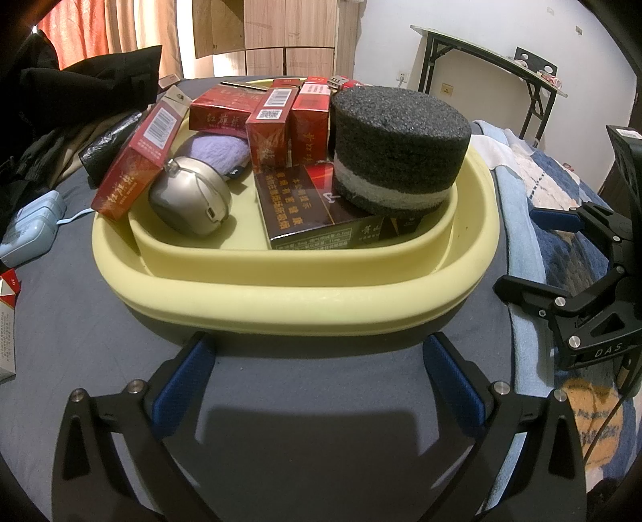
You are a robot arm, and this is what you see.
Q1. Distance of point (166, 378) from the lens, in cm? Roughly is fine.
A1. Somewhere near 7 cm.

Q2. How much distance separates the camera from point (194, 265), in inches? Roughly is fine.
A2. Its depth is about 4 in.

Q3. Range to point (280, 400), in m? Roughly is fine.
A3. Roughly 0.10 m from the viewpoint.

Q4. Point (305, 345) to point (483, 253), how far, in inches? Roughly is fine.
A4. About 4 in.

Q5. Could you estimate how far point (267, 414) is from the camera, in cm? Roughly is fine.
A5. About 10 cm from the camera.

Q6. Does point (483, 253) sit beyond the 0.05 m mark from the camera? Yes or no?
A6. yes

